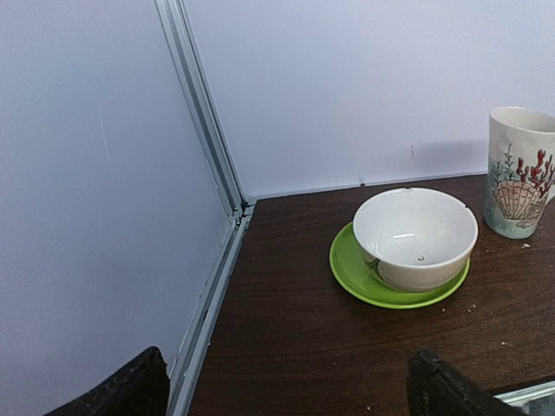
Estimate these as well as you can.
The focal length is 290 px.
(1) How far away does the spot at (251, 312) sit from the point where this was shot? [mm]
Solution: 291mm
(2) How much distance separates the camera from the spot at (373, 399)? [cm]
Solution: 18.3cm
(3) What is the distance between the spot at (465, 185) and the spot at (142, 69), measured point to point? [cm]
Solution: 48.2cm
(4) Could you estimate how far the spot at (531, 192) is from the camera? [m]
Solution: 0.227m
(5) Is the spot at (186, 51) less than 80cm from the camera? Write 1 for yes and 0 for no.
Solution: 1
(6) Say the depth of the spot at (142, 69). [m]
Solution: 0.311m
